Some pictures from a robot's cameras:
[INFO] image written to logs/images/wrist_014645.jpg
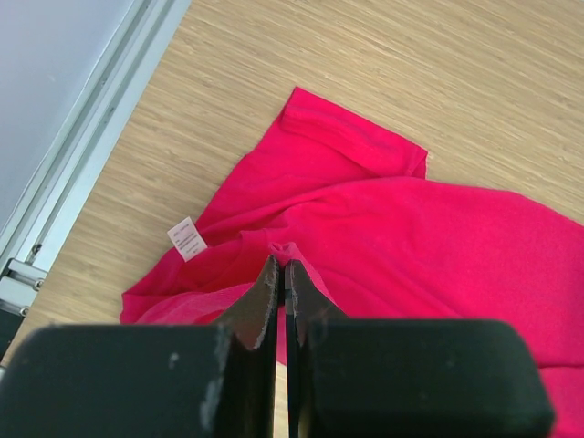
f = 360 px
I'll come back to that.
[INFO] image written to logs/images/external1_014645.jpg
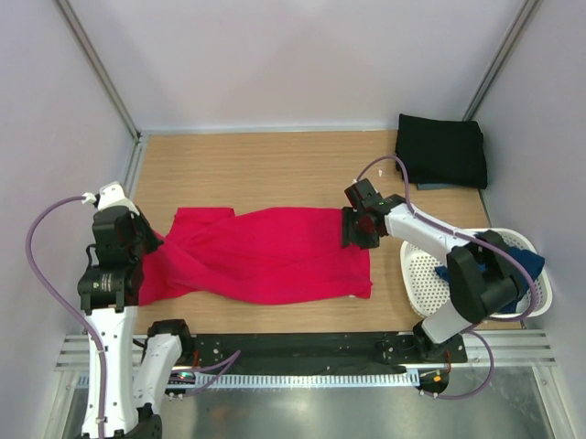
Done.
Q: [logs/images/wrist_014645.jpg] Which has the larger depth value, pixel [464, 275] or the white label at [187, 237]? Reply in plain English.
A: Between pixel [464, 275] and the white label at [187, 237], the object deeper in the scene is pixel [464, 275].
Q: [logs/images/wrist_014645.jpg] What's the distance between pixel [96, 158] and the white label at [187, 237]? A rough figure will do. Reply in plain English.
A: The estimated distance from the white label at [187, 237] to pixel [96, 158] is 0.14 meters.
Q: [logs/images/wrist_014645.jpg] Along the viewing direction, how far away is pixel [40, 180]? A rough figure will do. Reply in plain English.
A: Pixel [40, 180] is at a depth of 0.38 meters.
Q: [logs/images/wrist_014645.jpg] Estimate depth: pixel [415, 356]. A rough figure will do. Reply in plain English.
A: The distance from the camera to pixel [415, 356] comes out to 0.03 meters.
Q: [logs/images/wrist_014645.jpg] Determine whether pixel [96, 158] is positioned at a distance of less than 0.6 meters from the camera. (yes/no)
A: Yes.
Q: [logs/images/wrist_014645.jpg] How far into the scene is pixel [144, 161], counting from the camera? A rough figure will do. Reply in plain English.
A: As far as I can tell, pixel [144, 161] is 0.38 meters from the camera.
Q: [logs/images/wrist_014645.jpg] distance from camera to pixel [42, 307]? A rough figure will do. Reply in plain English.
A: The distance from the camera to pixel [42, 307] comes out to 0.35 meters.
